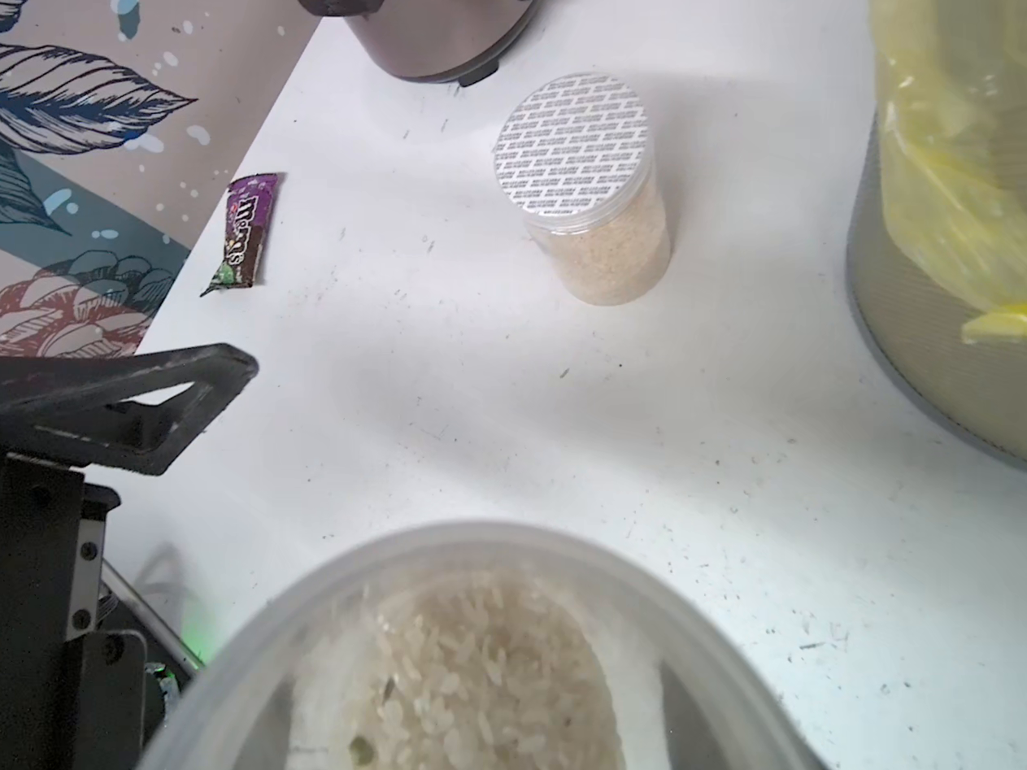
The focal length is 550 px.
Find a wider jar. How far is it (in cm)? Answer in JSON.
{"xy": [572, 150], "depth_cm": 28.5}
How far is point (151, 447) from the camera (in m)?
0.182
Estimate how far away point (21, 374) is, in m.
0.151
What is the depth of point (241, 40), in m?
0.641
